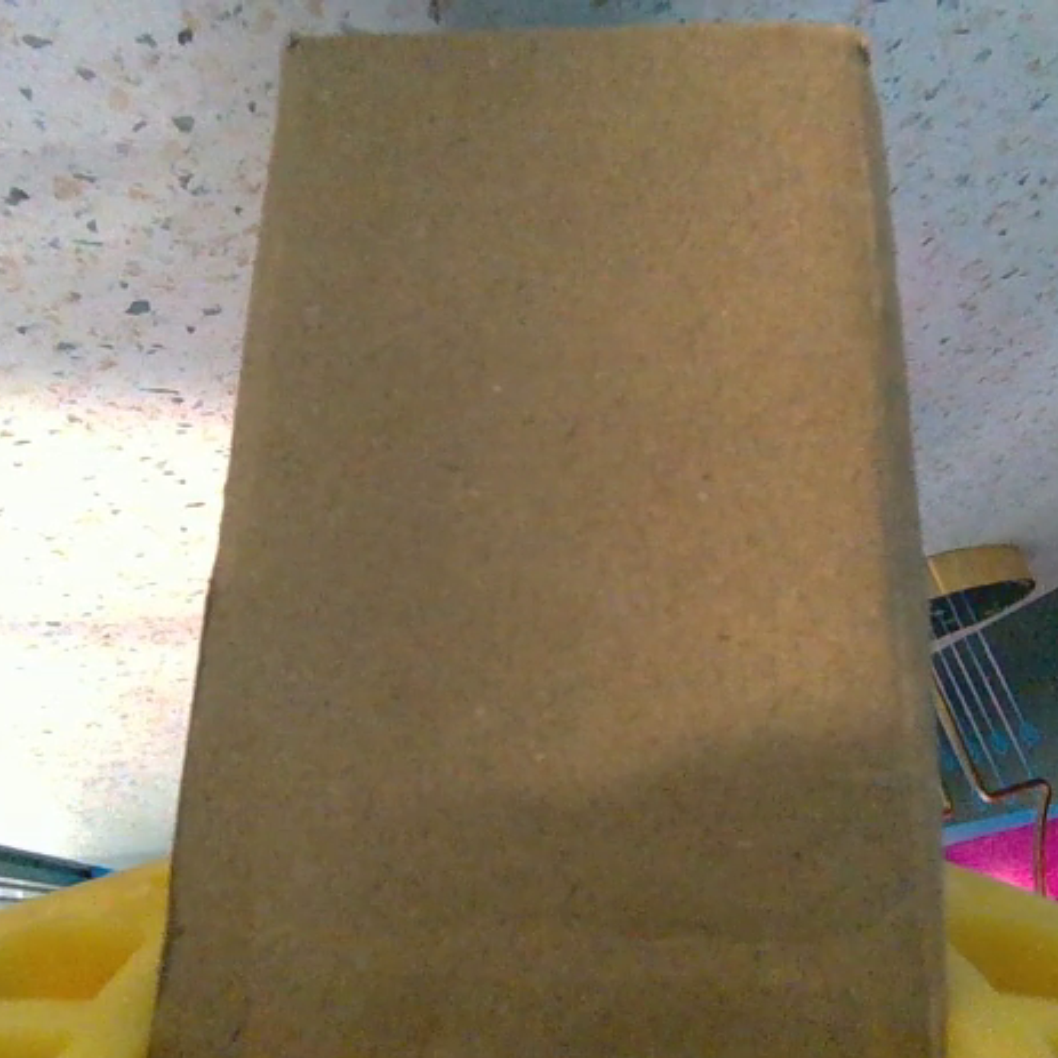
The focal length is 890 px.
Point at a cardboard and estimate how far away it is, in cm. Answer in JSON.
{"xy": [558, 794], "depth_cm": 6.1}
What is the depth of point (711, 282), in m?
0.07
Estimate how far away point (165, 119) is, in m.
0.12
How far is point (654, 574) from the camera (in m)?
0.06
